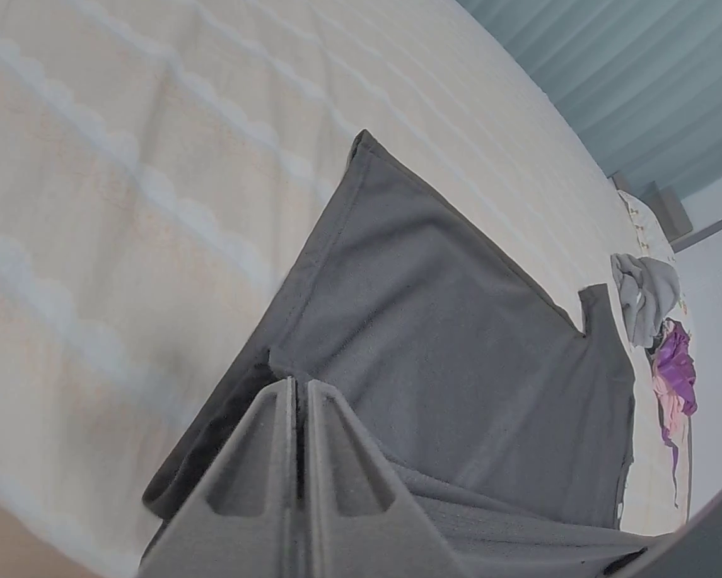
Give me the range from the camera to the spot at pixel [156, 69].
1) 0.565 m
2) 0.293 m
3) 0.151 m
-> 3
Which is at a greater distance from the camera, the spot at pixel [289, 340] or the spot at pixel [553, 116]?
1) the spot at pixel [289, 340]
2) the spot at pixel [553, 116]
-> 2
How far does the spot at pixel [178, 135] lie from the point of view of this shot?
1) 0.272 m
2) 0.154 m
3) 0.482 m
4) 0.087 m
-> 2
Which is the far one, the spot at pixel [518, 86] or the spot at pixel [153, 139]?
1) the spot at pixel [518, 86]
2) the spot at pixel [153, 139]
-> 1
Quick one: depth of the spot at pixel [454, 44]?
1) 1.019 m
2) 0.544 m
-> 2
